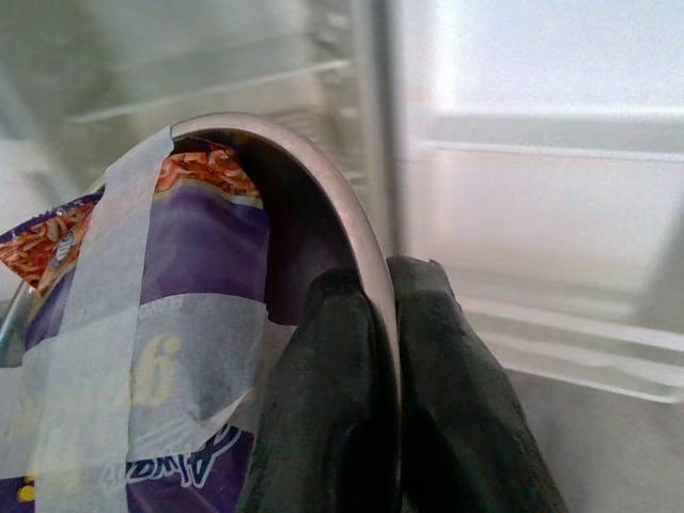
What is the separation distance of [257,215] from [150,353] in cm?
4.4

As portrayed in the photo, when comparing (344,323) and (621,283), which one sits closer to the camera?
(344,323)

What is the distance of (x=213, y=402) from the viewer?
0.09 meters

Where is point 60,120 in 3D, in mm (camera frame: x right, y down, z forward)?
(-351, -164, 538)

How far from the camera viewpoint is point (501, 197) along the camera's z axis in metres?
0.48

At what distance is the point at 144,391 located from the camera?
9.1 centimetres

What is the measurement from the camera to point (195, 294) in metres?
0.10

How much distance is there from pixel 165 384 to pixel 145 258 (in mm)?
34

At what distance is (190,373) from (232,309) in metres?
0.02

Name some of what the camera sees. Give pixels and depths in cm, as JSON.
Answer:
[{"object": "purple packet", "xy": [182, 277], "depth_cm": 10.0}]

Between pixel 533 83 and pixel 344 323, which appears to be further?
pixel 533 83

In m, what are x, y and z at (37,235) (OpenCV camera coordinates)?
(-0.096, -0.005, 0.137)

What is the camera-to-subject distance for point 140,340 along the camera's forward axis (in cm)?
9.6

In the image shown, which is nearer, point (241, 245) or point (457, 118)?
point (241, 245)

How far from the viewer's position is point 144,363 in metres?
0.09

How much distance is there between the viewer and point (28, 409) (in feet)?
0.36

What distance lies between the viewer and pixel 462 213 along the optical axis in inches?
20.07
